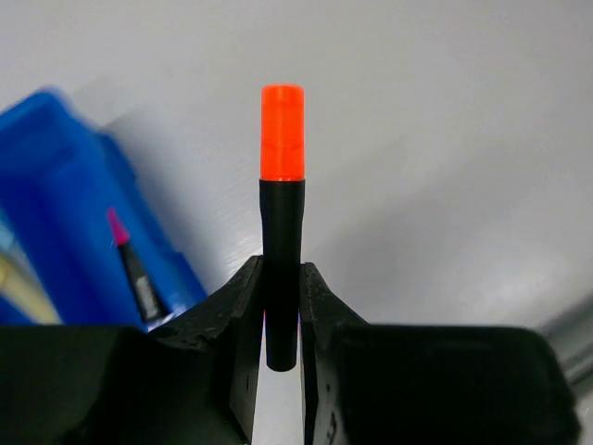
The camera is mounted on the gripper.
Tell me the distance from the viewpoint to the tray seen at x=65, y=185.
32.9 centimeters

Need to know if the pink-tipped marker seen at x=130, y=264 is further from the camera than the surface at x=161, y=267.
Yes

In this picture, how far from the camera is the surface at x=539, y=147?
33.2 centimeters

